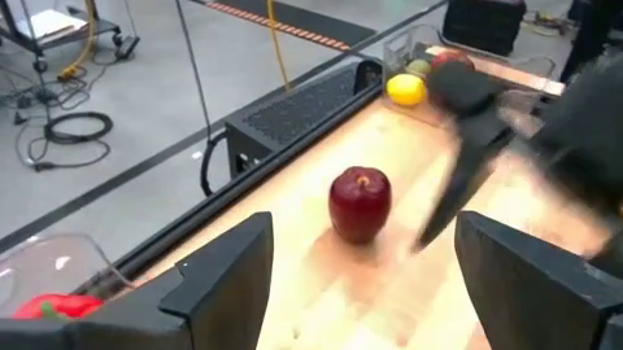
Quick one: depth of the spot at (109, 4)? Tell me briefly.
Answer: Roughly 3.39 m.
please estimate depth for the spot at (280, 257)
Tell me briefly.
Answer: About 0.46 m.
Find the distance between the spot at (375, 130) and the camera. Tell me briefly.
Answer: Roughly 0.67 m.
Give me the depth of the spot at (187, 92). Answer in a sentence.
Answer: Its depth is about 2.42 m.
